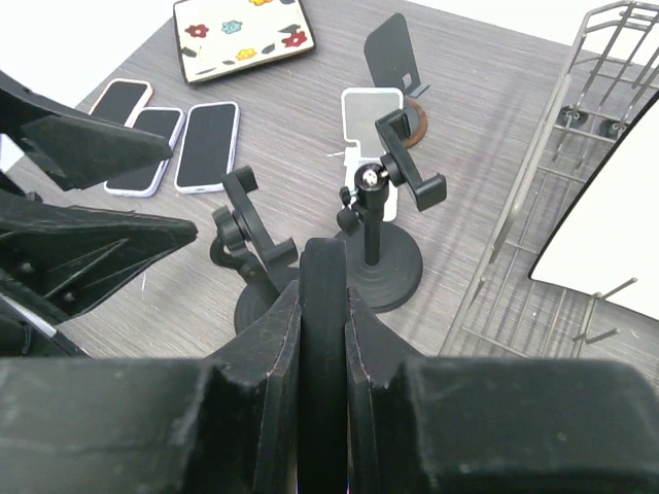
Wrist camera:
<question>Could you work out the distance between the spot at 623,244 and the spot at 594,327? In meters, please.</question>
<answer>0.126</answer>
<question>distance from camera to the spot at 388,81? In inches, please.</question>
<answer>18.2</answer>
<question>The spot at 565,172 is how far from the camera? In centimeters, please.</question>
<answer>49.1</answer>
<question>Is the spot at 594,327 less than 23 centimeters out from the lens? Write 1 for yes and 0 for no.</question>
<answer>0</answer>
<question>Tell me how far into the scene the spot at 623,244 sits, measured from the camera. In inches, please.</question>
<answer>12.6</answer>
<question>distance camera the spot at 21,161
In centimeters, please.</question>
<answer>59.5</answer>
